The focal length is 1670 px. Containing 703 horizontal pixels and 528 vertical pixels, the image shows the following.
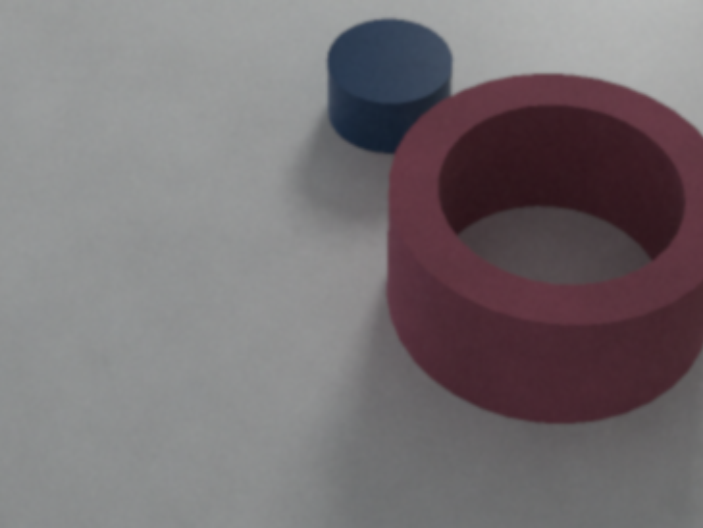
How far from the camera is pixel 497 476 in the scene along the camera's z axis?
49.9cm

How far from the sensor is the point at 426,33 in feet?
1.947

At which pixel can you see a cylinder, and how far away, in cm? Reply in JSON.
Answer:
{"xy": [386, 81], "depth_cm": 57.7}

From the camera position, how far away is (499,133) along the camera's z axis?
54.0 centimetres

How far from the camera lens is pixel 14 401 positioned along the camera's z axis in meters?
0.519

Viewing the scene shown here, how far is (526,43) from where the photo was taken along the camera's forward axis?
2.057 ft

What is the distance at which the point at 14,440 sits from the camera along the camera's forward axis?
1.671 feet
